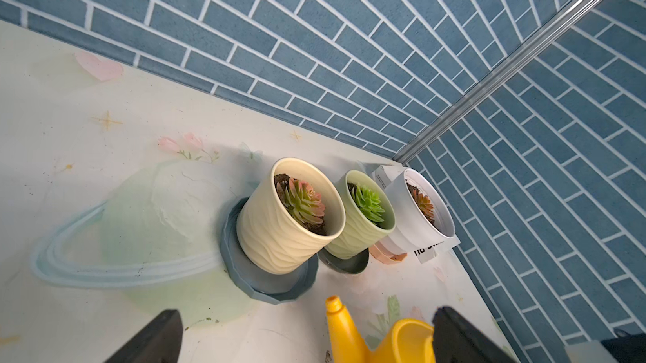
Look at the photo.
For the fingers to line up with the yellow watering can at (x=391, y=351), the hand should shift 7.3 cm to the right.
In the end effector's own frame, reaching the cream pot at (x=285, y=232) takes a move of 2.2 cm to the left, 9.2 cm down and 14.6 cm forward.
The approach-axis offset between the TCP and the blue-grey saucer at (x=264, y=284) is 15.1 cm.
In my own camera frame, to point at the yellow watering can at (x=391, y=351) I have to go down.
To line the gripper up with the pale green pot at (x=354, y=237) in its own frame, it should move 6.8 cm to the right and 16.6 cm down.
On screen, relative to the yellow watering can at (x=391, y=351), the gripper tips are higher.
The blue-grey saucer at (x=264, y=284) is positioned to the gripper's left.
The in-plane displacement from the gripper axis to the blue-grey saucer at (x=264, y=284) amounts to 4.8 cm to the left and 16.7 cm down.
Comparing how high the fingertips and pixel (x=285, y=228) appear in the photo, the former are lower.
